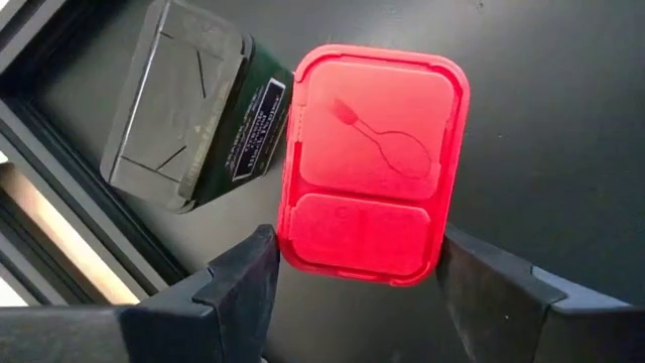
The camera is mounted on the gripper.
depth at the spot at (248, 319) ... 7 cm
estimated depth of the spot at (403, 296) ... 18 cm
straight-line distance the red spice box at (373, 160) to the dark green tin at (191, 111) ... 6 cm
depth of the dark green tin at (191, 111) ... 10 cm
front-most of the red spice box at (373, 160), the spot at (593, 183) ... the red spice box at (373, 160)
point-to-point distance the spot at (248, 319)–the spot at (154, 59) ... 8 cm
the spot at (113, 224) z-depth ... 18 cm
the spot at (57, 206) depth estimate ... 18 cm
